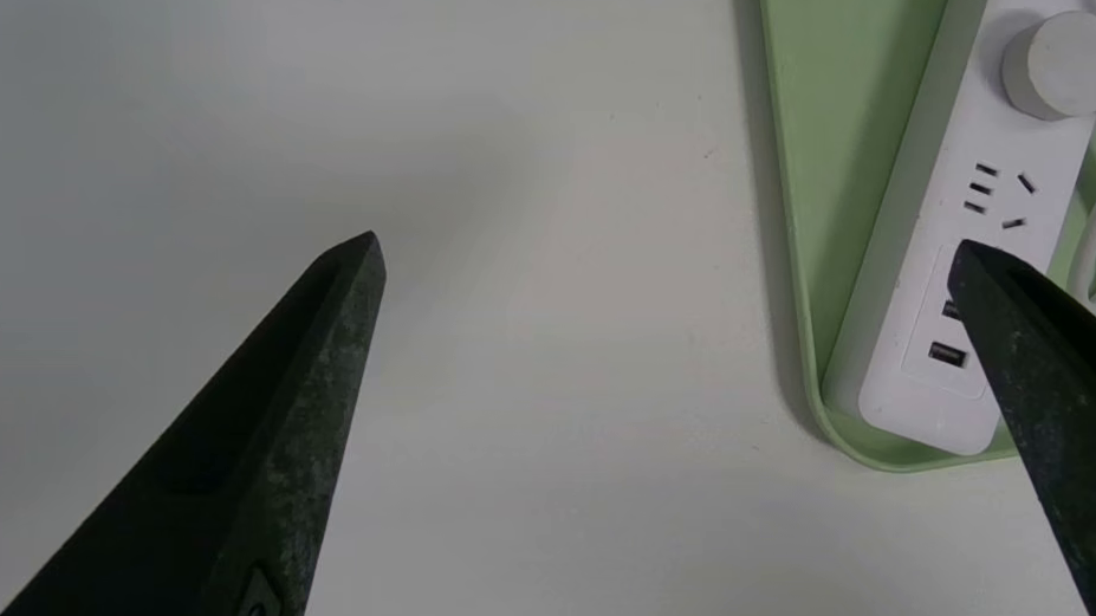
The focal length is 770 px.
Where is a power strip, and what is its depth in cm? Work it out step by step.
Pixel: (989, 162)
Edges: (912, 108), (1081, 163)
Size in the image = √((1081 - 912)² + (163 - 108)²) = 178 px
Real size ≈ 5.6 cm
Distance = focal length × real size / size in the image = 770 × 5.6 / 178 = 24.2 cm
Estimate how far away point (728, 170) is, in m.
0.268
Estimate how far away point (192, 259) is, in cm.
25.1
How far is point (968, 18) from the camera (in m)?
0.250
